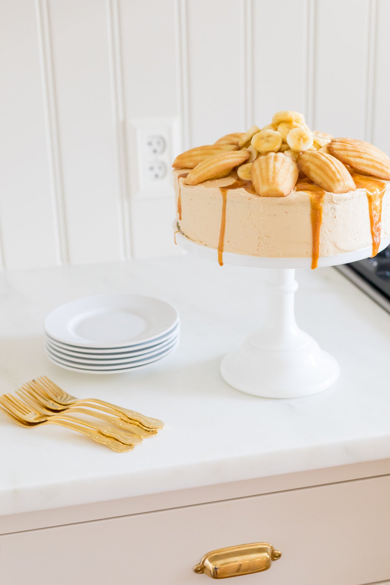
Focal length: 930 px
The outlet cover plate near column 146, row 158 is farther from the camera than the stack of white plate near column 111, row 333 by 0.28 m.
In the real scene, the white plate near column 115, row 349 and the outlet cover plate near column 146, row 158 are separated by 0.45 m, point to point.
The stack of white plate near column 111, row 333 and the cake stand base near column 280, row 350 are 0.22 m apart.
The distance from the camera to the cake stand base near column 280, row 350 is 1.06 m.
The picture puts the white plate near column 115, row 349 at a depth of 1.07 m.
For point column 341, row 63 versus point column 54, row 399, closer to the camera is point column 54, row 399.
